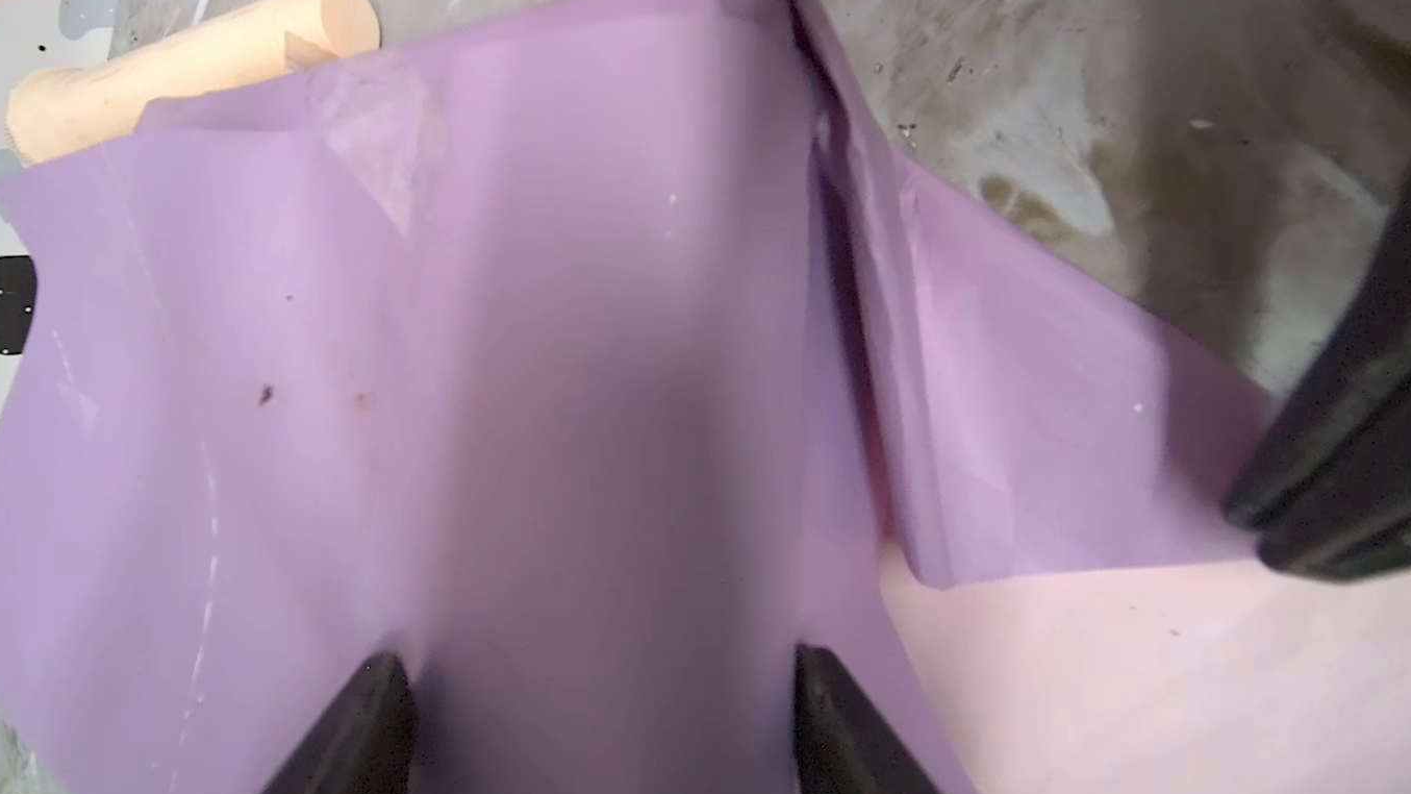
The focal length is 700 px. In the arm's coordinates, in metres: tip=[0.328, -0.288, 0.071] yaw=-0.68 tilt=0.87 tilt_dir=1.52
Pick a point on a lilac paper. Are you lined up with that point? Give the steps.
Lilac paper: pixel (429, 360)
Going straight down, the gripper lands at: (600, 708)
Error right in the picture ~ -0.017 m
Error up in the picture ~ 0.044 m
Picture right, in the arm's axes = (cos(yaw), sin(yaw)) = (cos(-0.68), sin(-0.68)) = (0.778, -0.629)
Picture up, in the arm's axes = (-sin(yaw), cos(yaw)) = (0.629, 0.778)
Move = error right * picture right + error up * picture up = -0.017 * (0.778, -0.629) + 0.044 * (0.629, 0.778) = (0.014, 0.045) m
New position = tip + move = (0.328, -0.288) + (0.014, 0.045) = (0.342, -0.243) m
Distance to move = sqrt(0.014**2 + 0.045**2) = 0.047 m
Lined up (within 0.02 m)? 0.047 >= 0.02, so no
